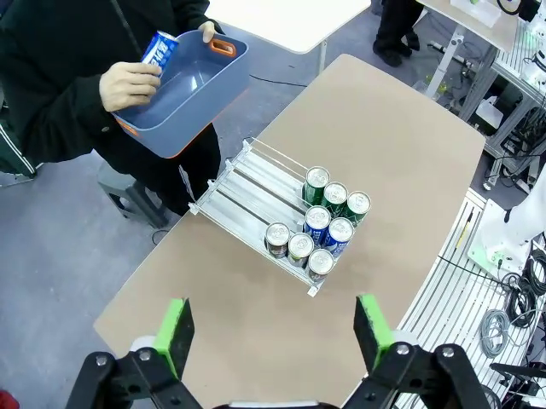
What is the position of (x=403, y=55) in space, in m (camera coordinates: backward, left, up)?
(-2.240, -1.103, 1.286)

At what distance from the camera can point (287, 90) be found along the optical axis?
2.120m

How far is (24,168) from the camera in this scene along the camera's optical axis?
5.255 ft

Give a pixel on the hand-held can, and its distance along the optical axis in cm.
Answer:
(159,48), 48.7 cm

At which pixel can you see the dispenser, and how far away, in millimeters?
(243, 192), 792 millimeters

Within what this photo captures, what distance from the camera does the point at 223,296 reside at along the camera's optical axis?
69.7 cm

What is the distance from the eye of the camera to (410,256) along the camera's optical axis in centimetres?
72.0

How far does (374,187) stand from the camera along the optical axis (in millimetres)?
795

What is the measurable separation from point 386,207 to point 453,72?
2.264 m

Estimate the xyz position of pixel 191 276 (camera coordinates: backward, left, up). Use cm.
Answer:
(-71.5, 20.2, -17.1)

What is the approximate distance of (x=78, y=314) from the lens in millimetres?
1495

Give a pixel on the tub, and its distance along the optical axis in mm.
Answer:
[183, 90], 647 mm

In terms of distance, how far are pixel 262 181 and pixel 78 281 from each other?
1.504m

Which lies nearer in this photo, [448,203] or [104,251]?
[448,203]

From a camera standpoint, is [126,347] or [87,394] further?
[126,347]

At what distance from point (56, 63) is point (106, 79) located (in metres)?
0.141

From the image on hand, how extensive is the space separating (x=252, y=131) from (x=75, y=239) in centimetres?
138.6

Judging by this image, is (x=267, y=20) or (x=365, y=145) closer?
(x=365, y=145)

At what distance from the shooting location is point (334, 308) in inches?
26.75

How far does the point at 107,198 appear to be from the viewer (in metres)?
1.792
